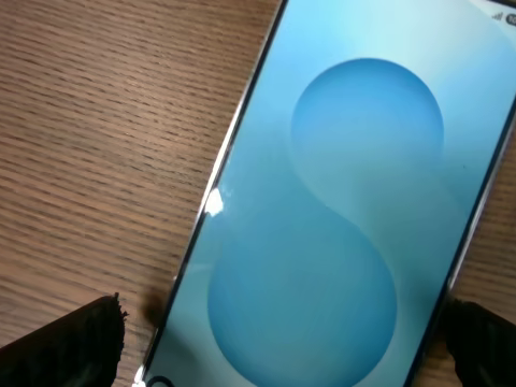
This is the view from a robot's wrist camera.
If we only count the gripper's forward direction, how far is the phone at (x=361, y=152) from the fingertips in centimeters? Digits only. 2.0
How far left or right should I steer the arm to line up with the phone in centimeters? 2.0 to the right
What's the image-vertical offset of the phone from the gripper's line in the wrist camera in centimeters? 4.1 up
